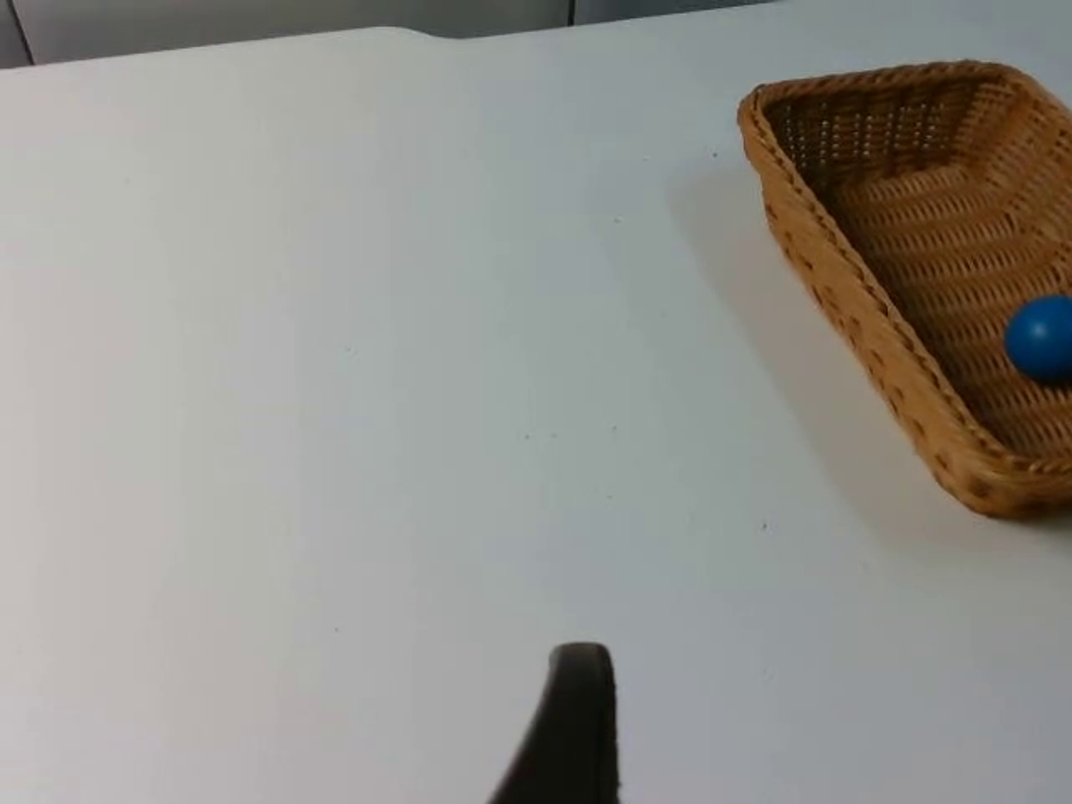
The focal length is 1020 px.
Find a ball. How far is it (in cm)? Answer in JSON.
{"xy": [1041, 337], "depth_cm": 52.5}
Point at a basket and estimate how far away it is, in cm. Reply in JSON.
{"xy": [838, 277], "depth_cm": 53.1}
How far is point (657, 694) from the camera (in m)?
0.43
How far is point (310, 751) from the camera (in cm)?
40.5
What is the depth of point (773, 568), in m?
0.47
